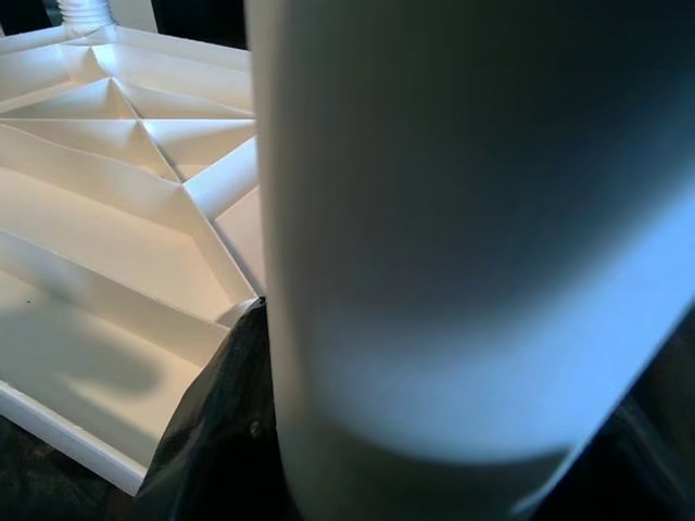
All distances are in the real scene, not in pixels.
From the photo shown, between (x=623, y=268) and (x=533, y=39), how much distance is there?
0.028 m

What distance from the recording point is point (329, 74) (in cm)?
4.3

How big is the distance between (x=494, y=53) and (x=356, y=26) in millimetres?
13

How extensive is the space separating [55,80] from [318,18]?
406 millimetres

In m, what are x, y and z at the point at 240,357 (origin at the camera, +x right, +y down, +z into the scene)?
(-0.016, 0.015, 0.065)

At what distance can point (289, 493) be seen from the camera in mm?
62

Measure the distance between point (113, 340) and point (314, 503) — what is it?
120mm

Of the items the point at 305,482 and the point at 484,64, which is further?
the point at 305,482

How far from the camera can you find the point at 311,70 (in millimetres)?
44

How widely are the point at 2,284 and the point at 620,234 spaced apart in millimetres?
208

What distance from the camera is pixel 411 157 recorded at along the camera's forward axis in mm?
44

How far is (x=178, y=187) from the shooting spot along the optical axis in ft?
0.611

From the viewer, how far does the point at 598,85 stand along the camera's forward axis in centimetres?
3.9

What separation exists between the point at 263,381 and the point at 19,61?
406 mm

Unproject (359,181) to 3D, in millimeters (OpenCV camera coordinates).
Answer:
(1, -8, 46)

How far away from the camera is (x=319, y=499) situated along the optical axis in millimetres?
60

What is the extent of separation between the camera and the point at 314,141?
4.7cm

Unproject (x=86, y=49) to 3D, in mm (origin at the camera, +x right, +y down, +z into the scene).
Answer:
(-212, -168, 355)

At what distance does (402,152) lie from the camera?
0.143 feet
